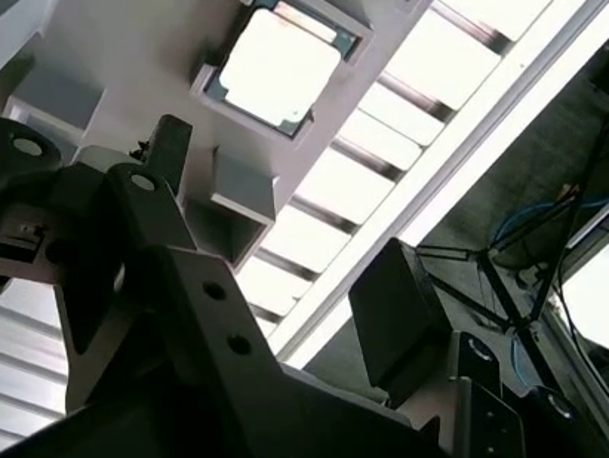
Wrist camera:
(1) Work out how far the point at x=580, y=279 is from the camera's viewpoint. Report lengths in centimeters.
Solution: Maybe 134.7 centimeters.
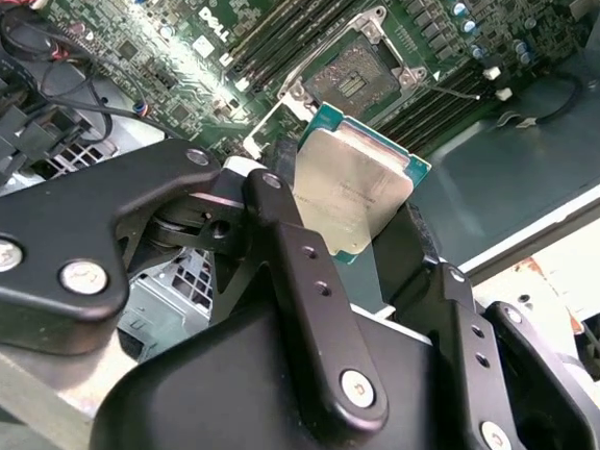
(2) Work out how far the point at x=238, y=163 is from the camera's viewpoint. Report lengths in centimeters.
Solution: Maybe 12.2 centimeters.
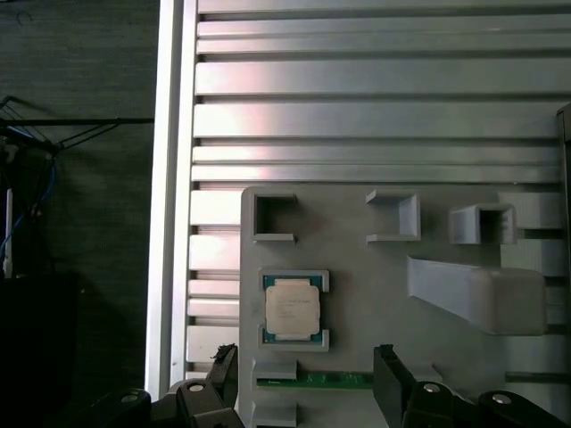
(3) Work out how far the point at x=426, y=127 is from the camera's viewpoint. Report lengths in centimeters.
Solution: Maybe 30.9 centimeters.
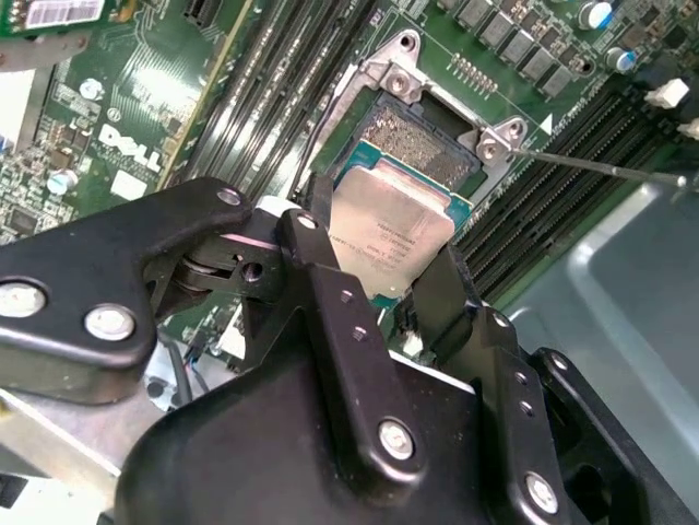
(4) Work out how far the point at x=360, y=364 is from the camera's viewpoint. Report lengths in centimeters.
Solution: Maybe 7.1 centimeters.
